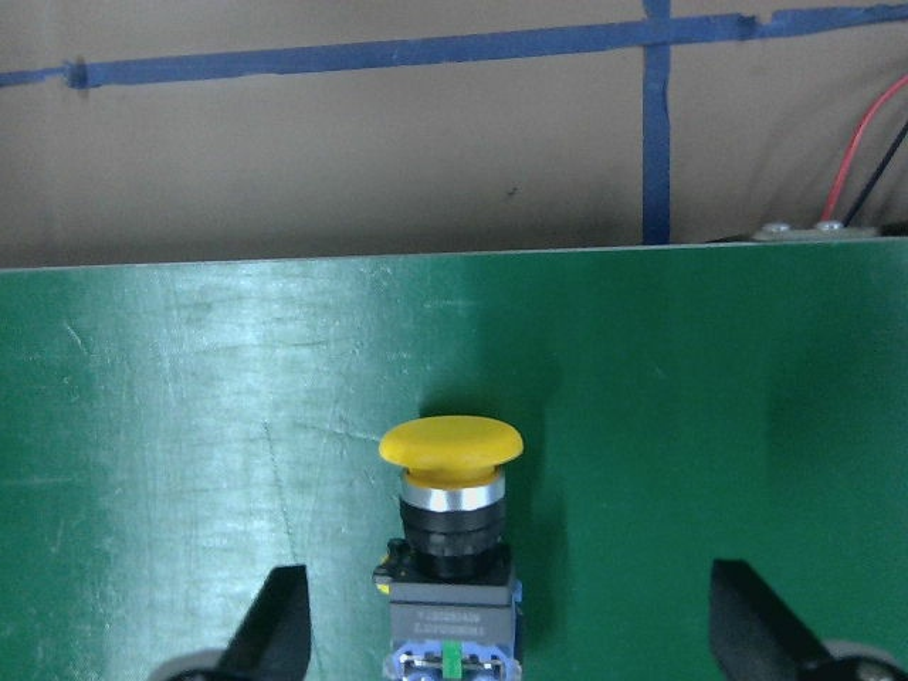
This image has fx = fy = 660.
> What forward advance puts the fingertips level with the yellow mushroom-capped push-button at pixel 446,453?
Approx. 0.021m.
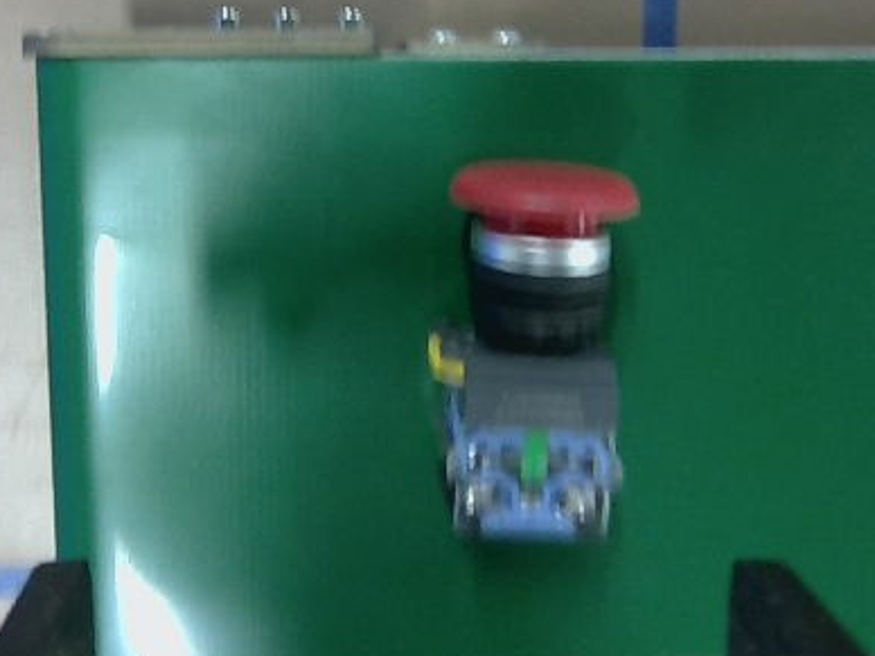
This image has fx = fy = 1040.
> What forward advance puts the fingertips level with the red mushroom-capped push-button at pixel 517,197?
Approx. 0.079m.
